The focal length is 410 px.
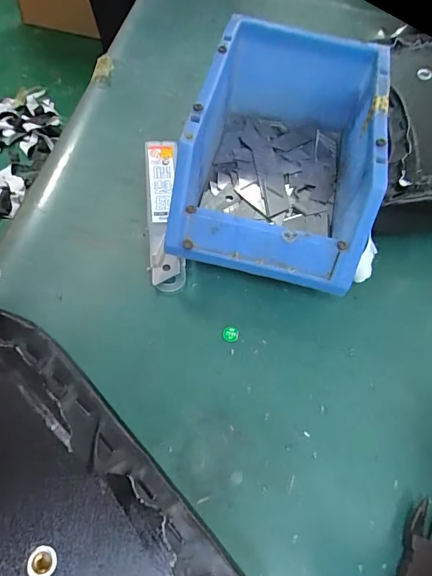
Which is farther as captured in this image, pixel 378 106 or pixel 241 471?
pixel 378 106

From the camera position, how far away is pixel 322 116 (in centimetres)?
34.2

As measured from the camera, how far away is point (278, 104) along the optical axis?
34.6 centimetres

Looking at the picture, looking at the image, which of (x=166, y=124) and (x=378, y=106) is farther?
(x=166, y=124)

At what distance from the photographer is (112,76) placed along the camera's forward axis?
0.357 metres

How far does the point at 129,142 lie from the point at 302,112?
0.148m

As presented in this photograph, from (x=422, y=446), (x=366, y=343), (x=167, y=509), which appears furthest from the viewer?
(x=366, y=343)

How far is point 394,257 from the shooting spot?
0.982 ft

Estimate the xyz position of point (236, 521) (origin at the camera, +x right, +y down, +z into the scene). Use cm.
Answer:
(1.0, 11.8, 20.6)

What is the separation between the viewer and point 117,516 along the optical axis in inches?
6.42

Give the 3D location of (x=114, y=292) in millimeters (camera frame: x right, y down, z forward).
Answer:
(-66, 3, 267)

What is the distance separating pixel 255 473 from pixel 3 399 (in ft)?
0.430

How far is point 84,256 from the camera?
0.919ft

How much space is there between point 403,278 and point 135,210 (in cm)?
19.9

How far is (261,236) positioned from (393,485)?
6.16 inches

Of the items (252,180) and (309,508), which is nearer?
(309,508)

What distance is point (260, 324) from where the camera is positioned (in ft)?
0.858

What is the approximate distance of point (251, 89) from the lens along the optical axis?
0.331 metres

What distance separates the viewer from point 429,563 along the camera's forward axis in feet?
0.656

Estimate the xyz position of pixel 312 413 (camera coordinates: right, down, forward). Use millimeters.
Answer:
(56, 73, 236)

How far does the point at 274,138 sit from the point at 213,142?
70mm

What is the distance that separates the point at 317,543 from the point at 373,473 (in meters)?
0.048

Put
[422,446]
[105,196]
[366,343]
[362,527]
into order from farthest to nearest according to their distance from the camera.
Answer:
[105,196]
[366,343]
[422,446]
[362,527]
